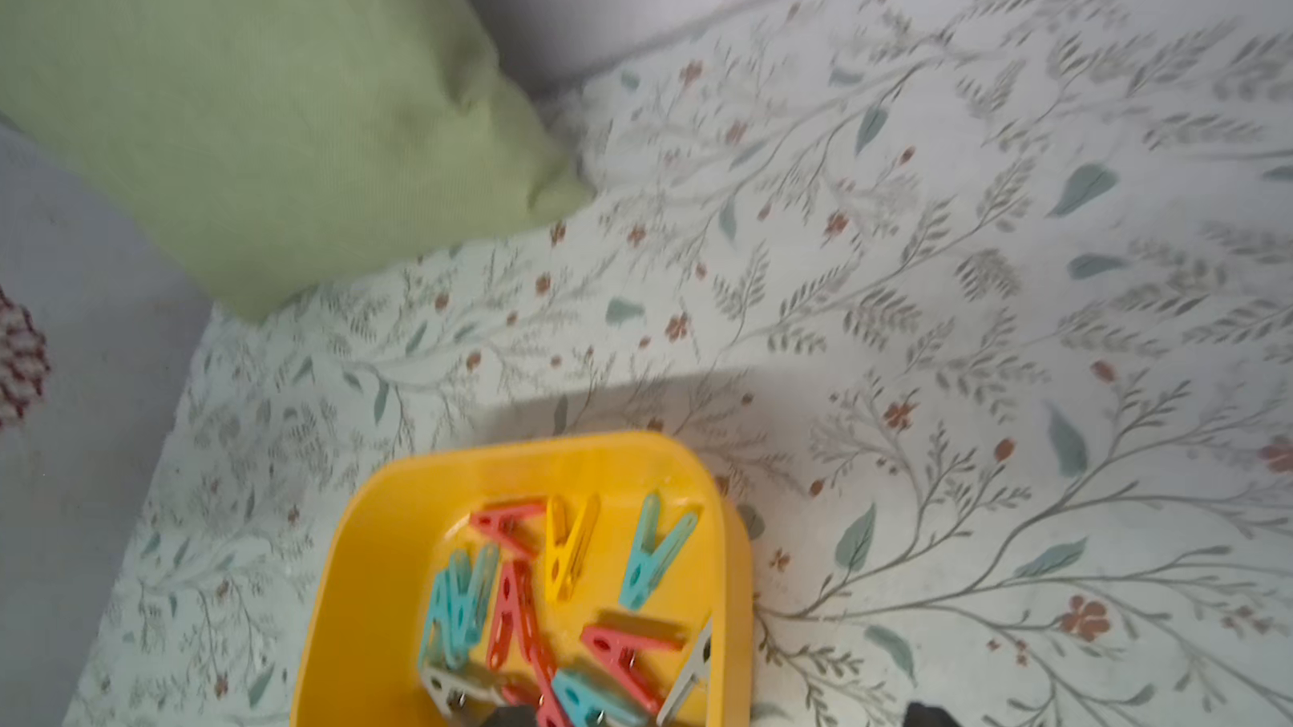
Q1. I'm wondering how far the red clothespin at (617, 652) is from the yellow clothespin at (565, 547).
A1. Somewhere around 6.8cm.

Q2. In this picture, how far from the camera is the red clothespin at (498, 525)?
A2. The depth is 33.3cm.

